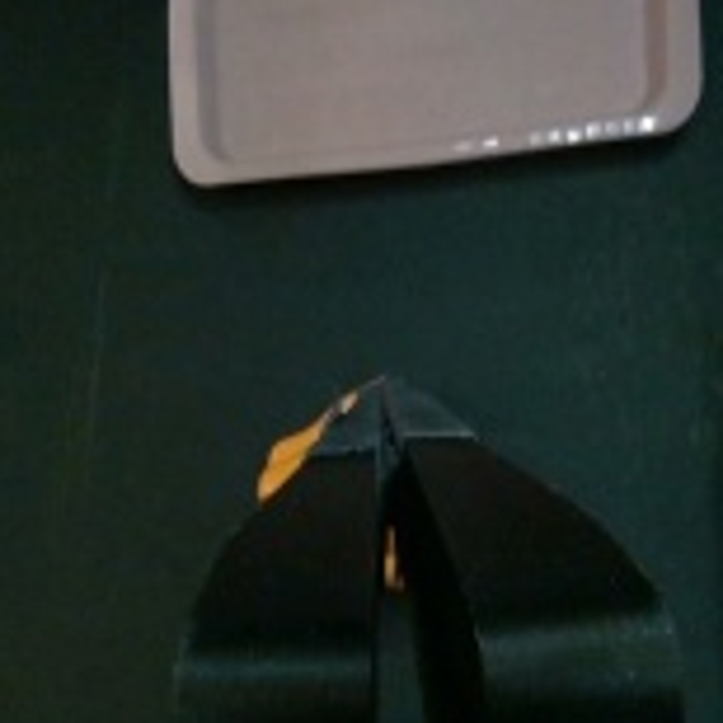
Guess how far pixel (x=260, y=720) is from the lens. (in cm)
7.1 centimeters
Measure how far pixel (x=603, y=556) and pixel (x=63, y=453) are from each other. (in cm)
26.4 centimeters
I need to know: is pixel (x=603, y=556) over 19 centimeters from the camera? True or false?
false
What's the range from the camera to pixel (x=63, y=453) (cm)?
30.1 centimeters
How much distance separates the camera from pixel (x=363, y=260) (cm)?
30.5 centimeters
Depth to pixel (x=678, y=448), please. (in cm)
26.7 centimeters
